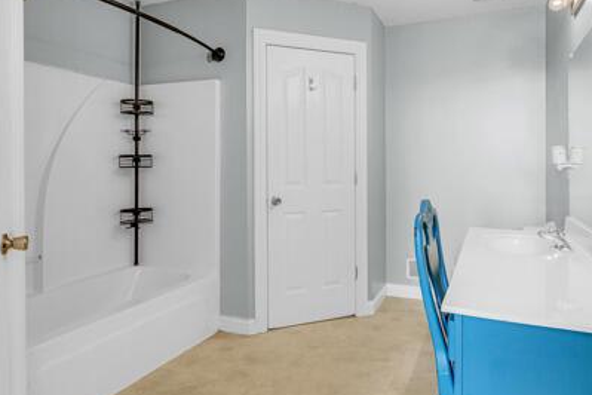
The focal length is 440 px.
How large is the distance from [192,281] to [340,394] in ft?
4.00

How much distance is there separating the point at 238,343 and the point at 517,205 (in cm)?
237

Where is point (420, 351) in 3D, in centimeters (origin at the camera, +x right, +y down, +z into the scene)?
(77, 94, 280)

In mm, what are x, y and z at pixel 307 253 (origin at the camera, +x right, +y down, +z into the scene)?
(89, 403, 3300)

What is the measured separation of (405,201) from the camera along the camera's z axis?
3861mm

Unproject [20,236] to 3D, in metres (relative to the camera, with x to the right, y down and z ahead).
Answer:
(-0.82, 0.11, 1.35)

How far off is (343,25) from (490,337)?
104 inches

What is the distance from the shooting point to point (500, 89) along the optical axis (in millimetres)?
3471

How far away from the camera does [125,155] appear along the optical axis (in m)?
3.26

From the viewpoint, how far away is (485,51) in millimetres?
3491

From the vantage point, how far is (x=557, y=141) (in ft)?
9.31

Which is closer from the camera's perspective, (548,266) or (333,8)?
(548,266)

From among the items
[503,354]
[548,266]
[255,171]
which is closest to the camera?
[503,354]

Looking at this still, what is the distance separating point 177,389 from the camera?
2.38 m

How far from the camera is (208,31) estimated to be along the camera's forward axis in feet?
10.3

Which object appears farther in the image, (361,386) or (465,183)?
(465,183)

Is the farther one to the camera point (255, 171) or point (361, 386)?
point (255, 171)

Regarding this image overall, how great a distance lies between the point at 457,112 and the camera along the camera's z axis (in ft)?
11.9

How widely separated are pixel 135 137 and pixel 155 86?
0.41 m

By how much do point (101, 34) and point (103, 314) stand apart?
193 centimetres

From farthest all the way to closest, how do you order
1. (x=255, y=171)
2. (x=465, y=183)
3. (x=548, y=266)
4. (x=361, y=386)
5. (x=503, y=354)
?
1. (x=465, y=183)
2. (x=255, y=171)
3. (x=361, y=386)
4. (x=548, y=266)
5. (x=503, y=354)

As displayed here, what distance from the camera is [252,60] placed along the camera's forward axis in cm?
303

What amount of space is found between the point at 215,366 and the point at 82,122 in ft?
5.86
